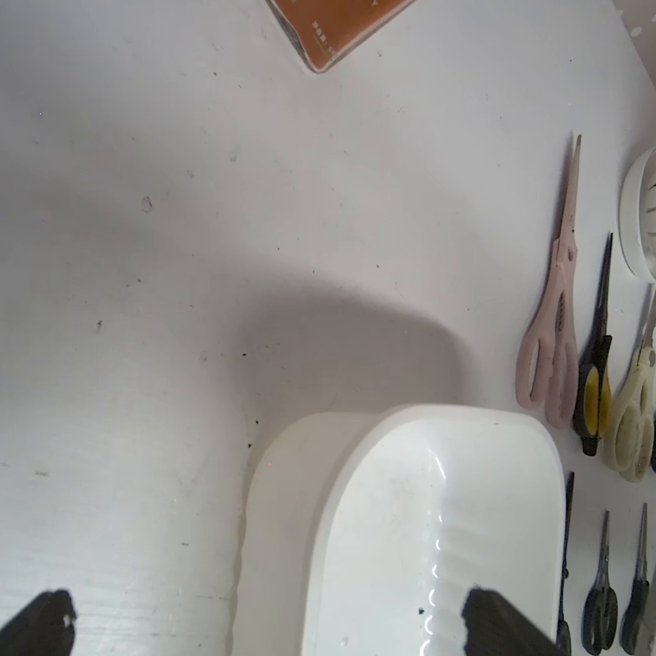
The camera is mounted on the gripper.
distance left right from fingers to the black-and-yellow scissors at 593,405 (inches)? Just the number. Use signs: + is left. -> -10.5
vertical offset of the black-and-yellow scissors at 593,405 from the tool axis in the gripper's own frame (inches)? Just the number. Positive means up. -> -4.0
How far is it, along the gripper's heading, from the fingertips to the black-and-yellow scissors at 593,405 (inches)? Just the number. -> 9.5
